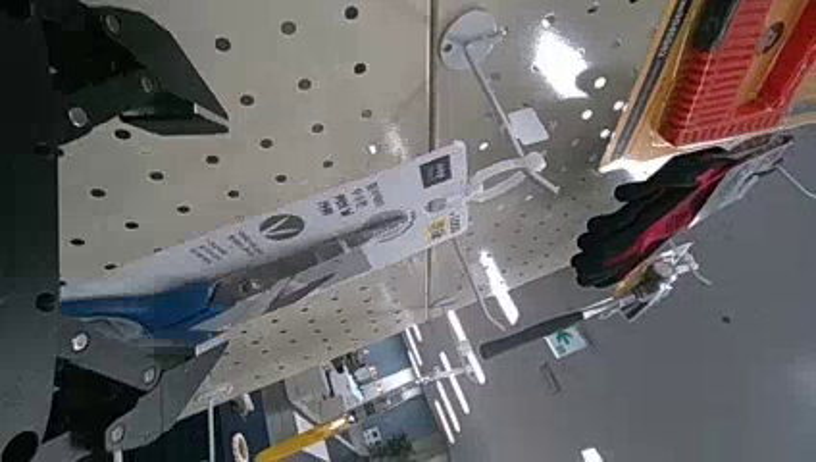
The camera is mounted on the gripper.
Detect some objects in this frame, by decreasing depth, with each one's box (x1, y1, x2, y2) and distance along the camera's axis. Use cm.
- black and red glove: [572, 148, 739, 287], 34.0 cm
- metal pegboard hook: [441, 10, 560, 194], 22.0 cm

